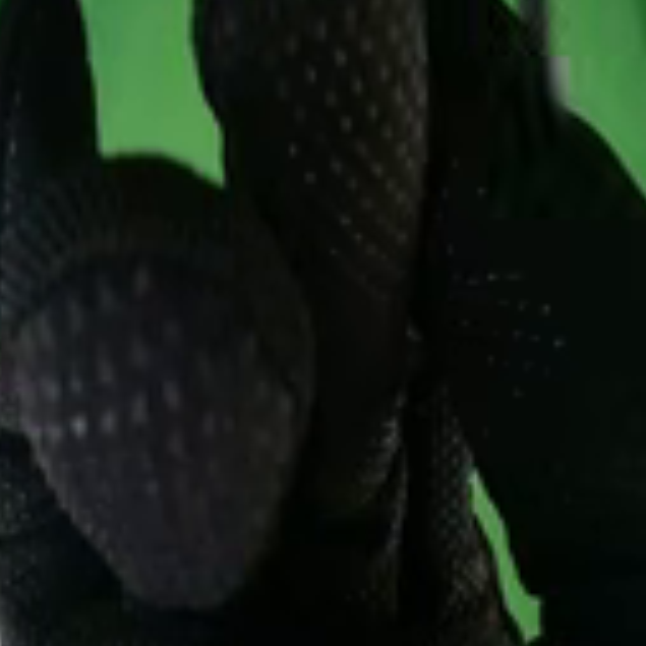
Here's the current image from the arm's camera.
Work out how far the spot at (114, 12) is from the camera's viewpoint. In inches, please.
roughly 46.5 inches
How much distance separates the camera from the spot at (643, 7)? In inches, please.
roughly 41.2 inches
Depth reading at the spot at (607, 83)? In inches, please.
roughly 42.4 inches
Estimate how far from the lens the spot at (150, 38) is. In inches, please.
roughly 46.8 inches
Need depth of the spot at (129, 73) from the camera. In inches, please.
roughly 47.1 inches
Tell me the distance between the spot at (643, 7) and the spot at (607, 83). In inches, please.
roughly 3.4 inches
